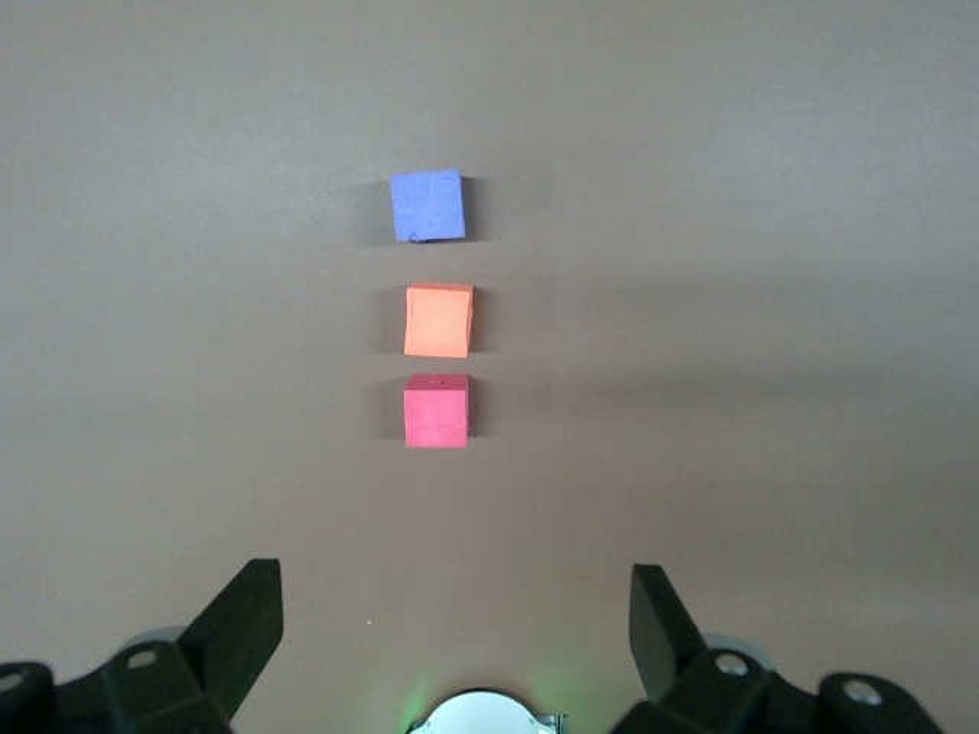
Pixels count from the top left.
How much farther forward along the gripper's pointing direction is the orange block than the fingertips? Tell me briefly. Around 399 millimeters to go.
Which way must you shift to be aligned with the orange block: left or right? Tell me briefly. Left.
